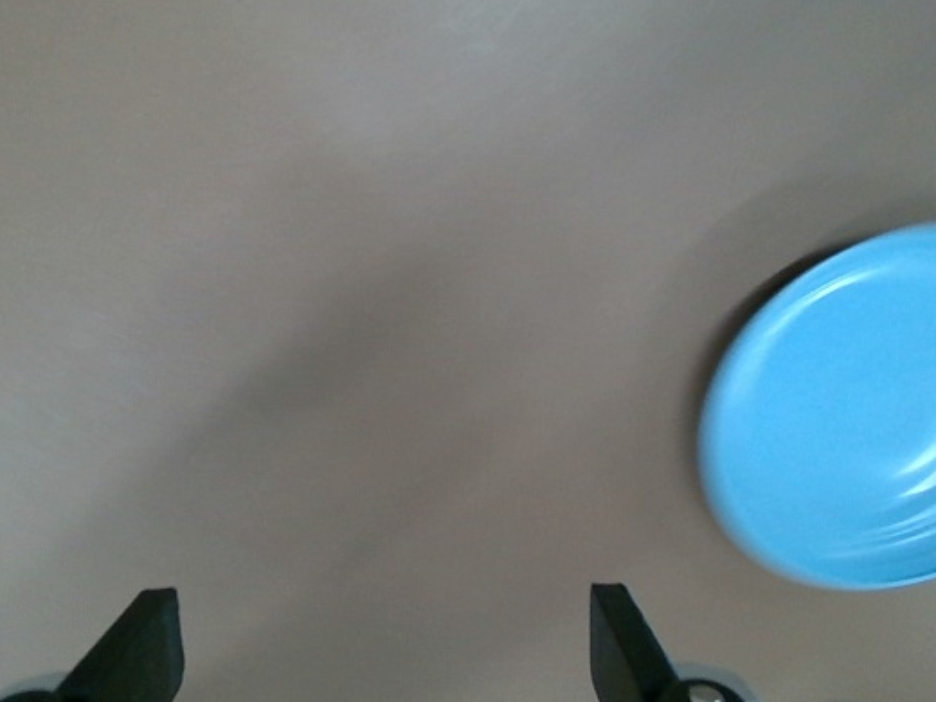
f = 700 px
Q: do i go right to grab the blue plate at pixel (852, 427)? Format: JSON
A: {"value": true}
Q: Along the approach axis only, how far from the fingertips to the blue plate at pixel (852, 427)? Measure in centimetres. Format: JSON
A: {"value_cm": 20.8}
